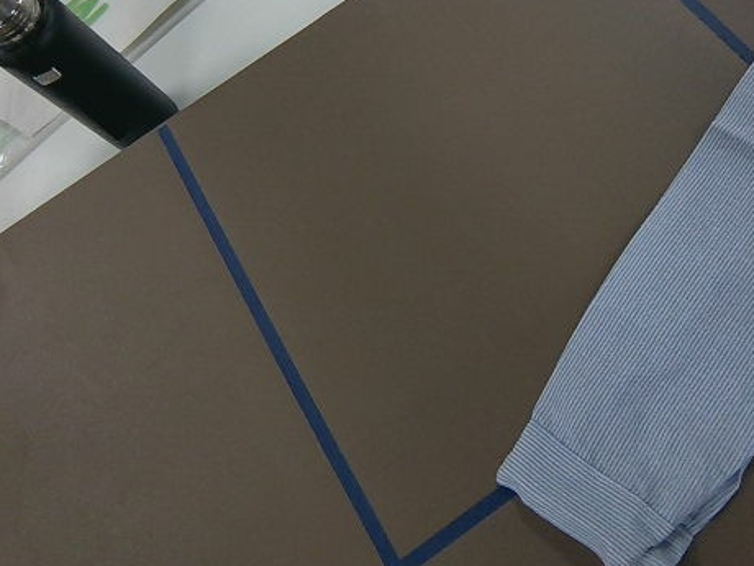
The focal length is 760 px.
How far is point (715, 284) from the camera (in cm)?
49.7
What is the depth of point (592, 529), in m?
0.456
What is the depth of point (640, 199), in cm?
53.5
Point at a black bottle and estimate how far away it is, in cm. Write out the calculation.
Position in the image: (31, 35)
Opposite edges: (36, 89), (84, 23)
Size in pixels = √((84 - 36)² + (89 - 23)²) = 82 px
True size ≈ 6.6 cm
Depth = focal length × true size / size in pixels = 760 × 6.6 / 82 = 61.2 cm
